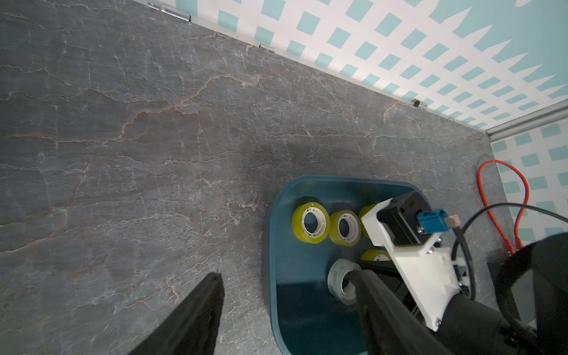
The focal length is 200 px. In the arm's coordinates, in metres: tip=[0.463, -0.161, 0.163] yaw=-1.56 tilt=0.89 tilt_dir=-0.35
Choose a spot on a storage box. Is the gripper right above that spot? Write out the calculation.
Storage box: at (272, 261)
Spot straight below the gripper: (233, 263)
Offset right in the picture ≈ 0.023 m
Offset up in the picture ≈ 0.005 m
Picture right, in the arm's axes = (cos(yaw), sin(yaw)) = (cos(-1.56), sin(-1.56)) = (0.011, -1.000)
Picture up, in the arm's axes = (-sin(yaw), cos(yaw)) = (1.000, 0.011)
Move = offset right * picture right + offset up * picture up = 0.023 * (0.011, -1.000) + 0.005 * (1.000, 0.011) = (0.005, -0.023) m
New position = tip + move = (0.463, -0.161) + (0.005, -0.023) = (0.468, -0.184) m
Distance to move = sqrt(0.005^2 + (-0.023)^2) = 0.024 m
Lined up (within 0.02 m)? 0.024 >= 0.02, so no
